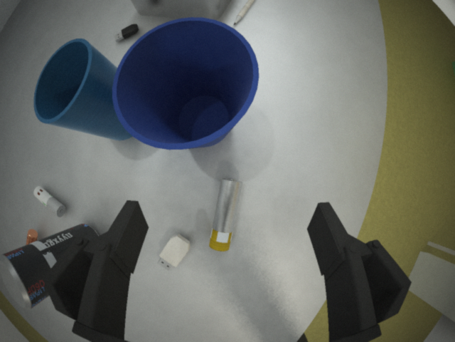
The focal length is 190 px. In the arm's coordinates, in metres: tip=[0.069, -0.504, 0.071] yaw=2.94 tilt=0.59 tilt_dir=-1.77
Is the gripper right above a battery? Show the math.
Battery: pixel (225, 214)
Going straight down, the gripper lands at: (228, 198)
Gap right in the picture ≈ -0.002 m
Gap up in the picture ≈ -0.014 m
Picture right, in the arm's axes = (cos(yaw), sin(yaw)) = (cos(2.94), sin(2.94)) = (-0.980, 0.200)
Picture up, in the arm's axes = (-sin(yaw), cos(yaw)) = (-0.200, -0.980)
Move = gap right * picture right + gap up * picture up = -0.002 * (-0.980, 0.200) + (-0.014) * (-0.200, -0.980) = (0.005, 0.013) m
New position = tip + move = (0.069, -0.504) + (0.005, 0.013) = (0.074, -0.491) m
Length of the move = sqrt(0.005^2 + 0.013^2) = 0.014 m
Lined up (within 0.02 m)? 0.014 < 0.02, so yes
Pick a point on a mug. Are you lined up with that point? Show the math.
Mug: pixel (89, 97)
Going straight down, the gripper lands at: (228, 198)
Gap right in the picture ≈ -0.094 m
Gap up in the picture ≈ 0.075 m
Picture right, in the arm's axes = (cos(yaw), sin(yaw)) = (cos(2.94), sin(2.94)) = (-0.980, 0.200)
Picture up, in the arm's axes = (-sin(yaw), cos(yaw)) = (-0.200, -0.980)
Move = gap right * picture right + gap up * picture up = -0.094 * (-0.980, 0.200) + 0.075 * (-0.200, -0.980) = (0.077, -0.092) m
New position = tip + move = (0.069, -0.504) + (0.077, -0.092) = (0.146, -0.596) m
Length of the move = sqrt(0.077^2 + (-0.092)^2) = 0.120 m
Lined up (within 0.02 m)? 0.120 >= 0.02, so no
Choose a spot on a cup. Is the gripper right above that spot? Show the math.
Cup: pixel (185, 83)
Going straight down, the gripper lands at: (228, 198)
Gap right in the picture ≈ -0.039 m
Gap up in the picture ≈ 0.104 m
Picture right, in the arm's axes = (cos(yaw), sin(yaw)) = (cos(2.94), sin(2.94)) = (-0.980, 0.200)
Picture up, in the arm's axes = (-sin(yaw), cos(yaw)) = (-0.200, -0.980)
Move = gap right * picture right + gap up * picture up = -0.039 * (-0.980, 0.200) + 0.104 * (-0.200, -0.980) = (0.017, -0.110) m
New position = tip + move = (0.069, -0.504) + (0.017, -0.110) = (0.086, -0.614) m
Length of the move = sqrt(0.017^2 + (-0.110)^2) = 0.111 m
Lined up (within 0.02 m)? 0.111 >= 0.02, so no
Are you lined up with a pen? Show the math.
Pen: pixel (244, 11)
Going straight down, the gripper lands at: (228, 198)
Gap right in the picture ≈ 0.019 m
Gap up in the picture ≈ 0.228 m
Picture right, in the arm's axes = (cos(yaw), sin(yaw)) = (cos(2.94), sin(2.94)) = (-0.980, 0.200)
Picture up, in the arm's axes = (-sin(yaw), cos(yaw)) = (-0.200, -0.980)
Move = gap right * picture right + gap up * picture up = 0.019 * (-0.980, 0.200) + 0.228 * (-0.200, -0.980) = (-0.064, -0.220) m
New position = tip + move = (0.069, -0.504) + (-0.064, -0.220) = (0.005, -0.724) m
Length of the move = sqrt((-0.064)^2 + (-0.220)^2) = 0.229 m
Lined up (within 0.02 m)? 0.229 >= 0.02, so no
